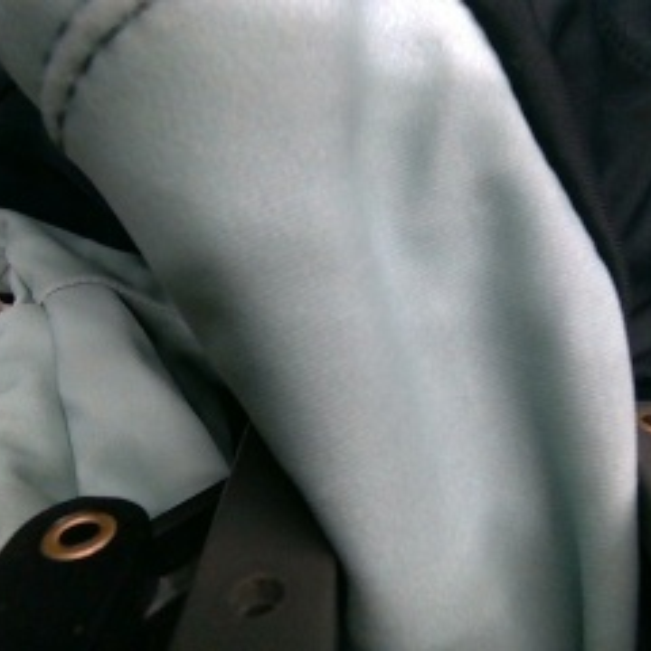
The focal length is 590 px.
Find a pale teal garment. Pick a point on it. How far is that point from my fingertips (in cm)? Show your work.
Where the fingertips would meet: pixel (451, 365), depth: about 11.4 cm
Pale teal garment: pixel (294, 136), depth: about 5.5 cm
Forward = object depth - fingertip depth = 5.5 - 11.4 = -5.9 cm
Right of the fingertips: about -2.0 cm
Down from the fingertips: about -2.5 cm
Total distance = sqrt(forward^2 + right^2 + down^2) = sqrt((-5.9)^2 + (-2.0)^2 + (-2.5)^2) = 6.7 cm
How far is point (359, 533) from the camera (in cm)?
6.1
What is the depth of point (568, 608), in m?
0.069
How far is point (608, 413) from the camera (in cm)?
6.5
